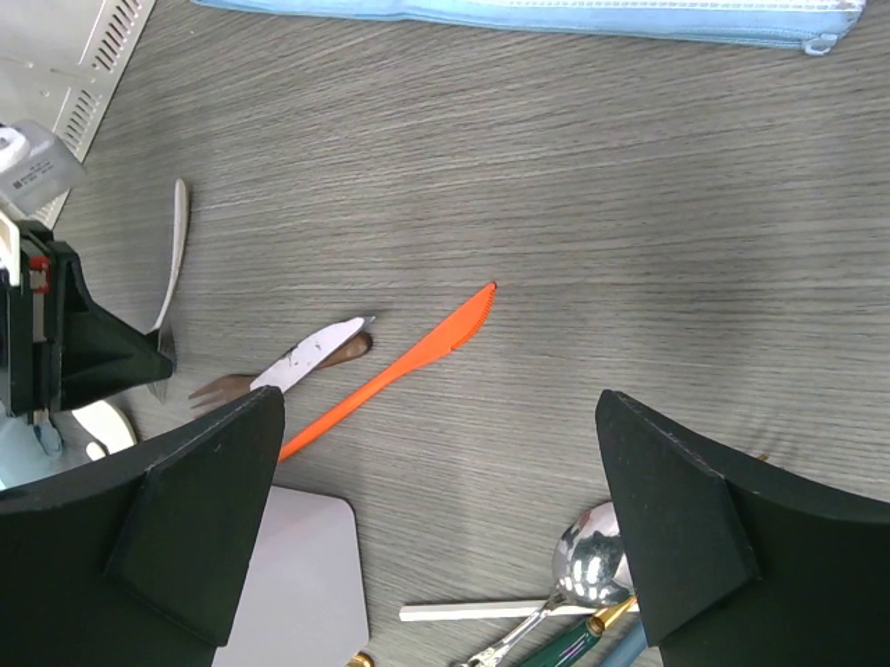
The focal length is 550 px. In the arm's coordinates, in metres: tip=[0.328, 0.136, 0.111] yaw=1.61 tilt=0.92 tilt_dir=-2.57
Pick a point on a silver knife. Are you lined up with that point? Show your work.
Silver knife: at (295, 364)
Where the gripper would land if lowered vertically: (566, 353)
Offset right in the picture ≈ -0.150 m
Offset up in the picture ≈ -0.019 m
Picture right, in the arm's axes = (cos(yaw), sin(yaw)) = (cos(1.61), sin(1.61)) = (-0.039, 0.999)
Picture up, in the arm's axes = (-sin(yaw), cos(yaw)) = (-0.999, -0.039)
Move = offset right · picture right + offset up · picture up = -0.150 · (-0.039, 0.999) + (-0.019) · (-0.999, -0.039) = (0.025, -0.149) m
Target = tip + move = (0.328, 0.136) + (0.025, -0.149) = (0.353, -0.013) m
Distance to move = √(0.025² + (-0.149)²) = 0.151 m
Lined up (within 0.02 m)? 0.151 ≥ 0.02, so no
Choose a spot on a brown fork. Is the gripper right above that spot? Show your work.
Brown fork: at (359, 343)
Where the gripper would land if lowered vertically: (566, 353)
Offset right in the picture ≈ -0.108 m
Offset up in the picture ≈ -0.004 m
Picture right, in the arm's axes = (cos(yaw), sin(yaw)) = (cos(1.61), sin(1.61)) = (-0.039, 0.999)
Picture up, in the arm's axes = (-sin(yaw), cos(yaw)) = (-0.999, -0.039)
Move = offset right · picture right + offset up · picture up = -0.108 · (-0.039, 0.999) + (-0.004) · (-0.999, -0.039) = (0.008, -0.108) m
Target = tip + move = (0.328, 0.136) + (0.008, -0.108) = (0.336, 0.028) m
Distance to move = √(0.008² + (-0.108)²) = 0.108 m
Lined up (within 0.02 m)? 0.108 ≥ 0.02, so no
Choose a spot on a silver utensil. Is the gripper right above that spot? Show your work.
Silver utensil: at (591, 575)
Where the gripper would land if lowered vertically: (566, 353)
Offset right in the picture ≈ 0.016 m
Offset up in the picture ≈ -0.094 m
Picture right, in the arm's axes = (cos(yaw), sin(yaw)) = (cos(1.61), sin(1.61)) = (-0.039, 0.999)
Picture up, in the arm's axes = (-sin(yaw), cos(yaw)) = (-0.999, -0.039)
Move = offset right · picture right + offset up · picture up = 0.016 · (-0.039, 0.999) + (-0.094) · (-0.999, -0.039) = (0.093, 0.020) m
Target = tip + move = (0.328, 0.136) + (0.093, 0.020) = (0.421, 0.156) m
Distance to move = √(0.093² + 0.020²) = 0.095 m
Lined up (within 0.02 m)? 0.095 ≥ 0.02, so no
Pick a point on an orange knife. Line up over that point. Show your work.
Orange knife: at (459, 327)
Where the gripper would land if lowered vertically: (566, 353)
Offset right in the picture ≈ -0.050 m
Offset up in the picture ≈ 0.008 m
Picture right, in the arm's axes = (cos(yaw), sin(yaw)) = (cos(1.61), sin(1.61)) = (-0.039, 0.999)
Picture up, in the arm's axes = (-sin(yaw), cos(yaw)) = (-0.999, -0.039)
Move = offset right · picture right + offset up · picture up = -0.050 · (-0.039, 0.999) + 0.008 · (-0.999, -0.039) = (-0.006, -0.050) m
Target = tip + move = (0.328, 0.136) + (-0.006, -0.050) = (0.322, 0.086) m
Distance to move = √((-0.006)² + (-0.050)²) = 0.050 m
Lined up to begin with (within 0.02 m)? 0.050 ≥ 0.02, so no
